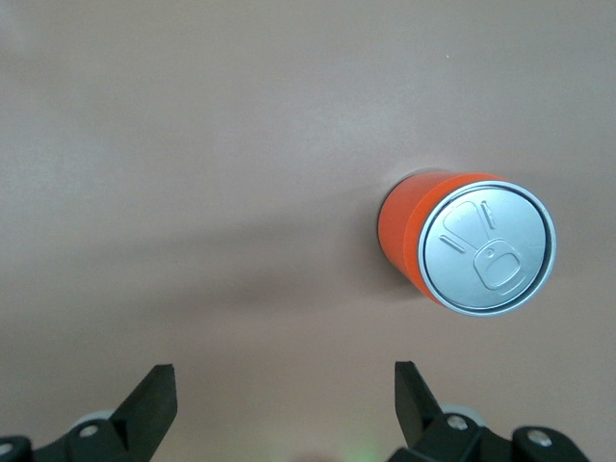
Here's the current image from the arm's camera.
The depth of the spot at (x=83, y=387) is 27.0 inches.
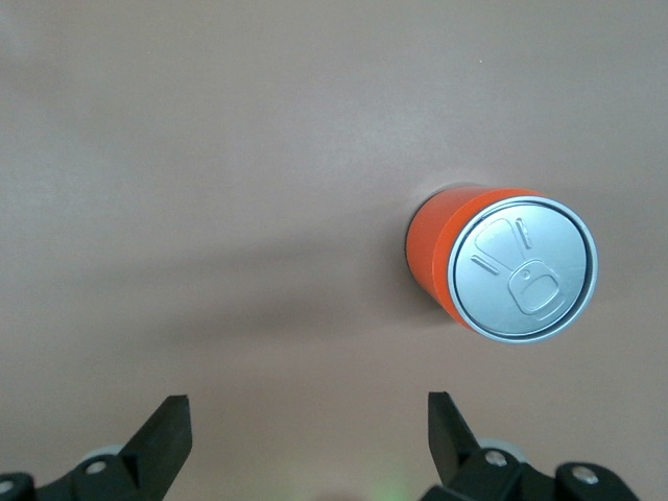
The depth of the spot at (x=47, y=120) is 23.6 inches.
